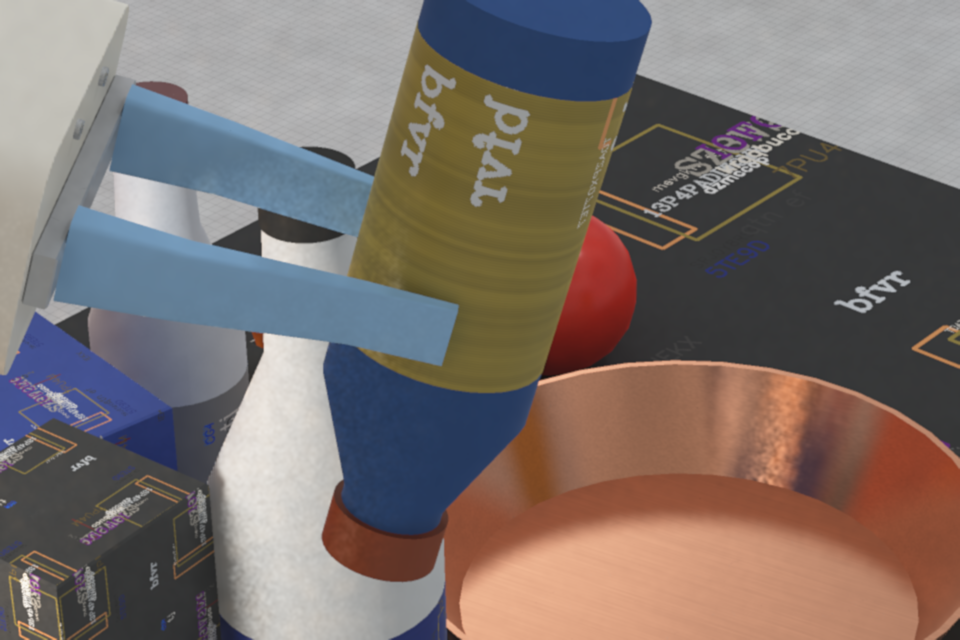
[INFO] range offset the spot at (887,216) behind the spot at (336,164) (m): 0.73
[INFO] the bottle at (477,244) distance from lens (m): 0.66
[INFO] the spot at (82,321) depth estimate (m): 1.37
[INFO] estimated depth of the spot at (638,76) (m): 1.59
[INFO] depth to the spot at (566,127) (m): 0.65
